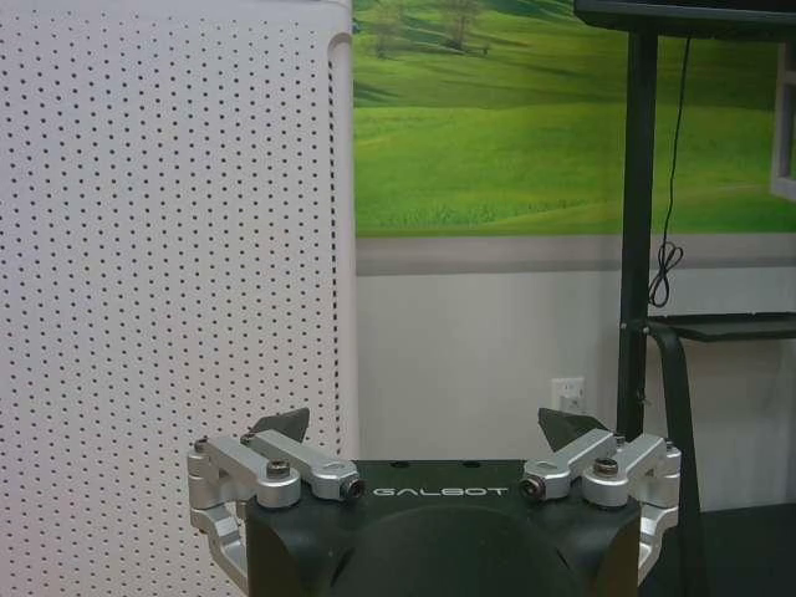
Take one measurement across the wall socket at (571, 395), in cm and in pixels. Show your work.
Actual size ≈ 7.8 cm
Edge pixels: (552, 395), (585, 395)
Size in the image = 585 - 552 = 33 px
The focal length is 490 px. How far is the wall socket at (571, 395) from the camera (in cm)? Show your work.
Distance = focal length * actual size / size in the image = 490 * 7.8 / 33 = 115.8 cm
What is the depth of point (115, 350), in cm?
56.2
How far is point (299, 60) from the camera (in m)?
0.559
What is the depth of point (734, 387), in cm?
124.2
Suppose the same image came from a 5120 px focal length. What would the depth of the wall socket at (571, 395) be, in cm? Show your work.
Distance = focal length * actual size / size in the image = 5120 * 7.8 / 33 = 1210.2 cm
